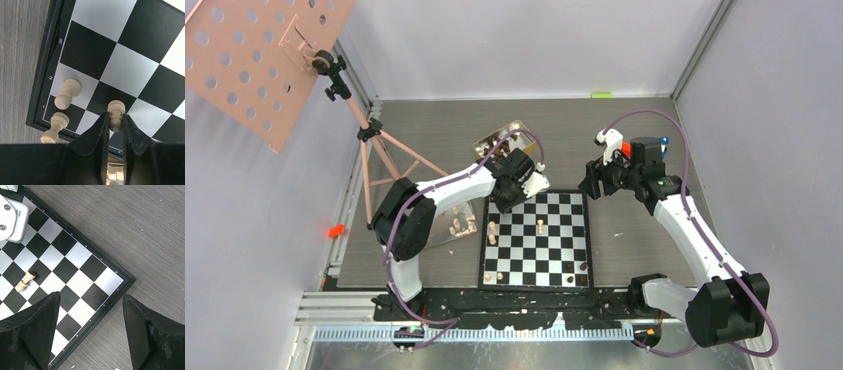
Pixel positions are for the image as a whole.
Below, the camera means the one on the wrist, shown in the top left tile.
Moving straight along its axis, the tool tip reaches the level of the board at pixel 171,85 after 0.013 m.
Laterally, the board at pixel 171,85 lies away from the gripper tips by 0.047 m right.
